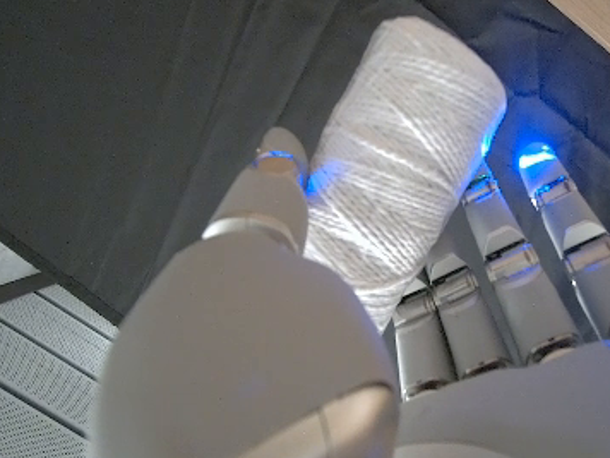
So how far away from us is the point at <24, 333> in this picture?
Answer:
Maybe 169.1cm.
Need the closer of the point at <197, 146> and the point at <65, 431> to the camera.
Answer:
The point at <197, 146> is the nearer one.
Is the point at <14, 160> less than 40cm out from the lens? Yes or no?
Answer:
no
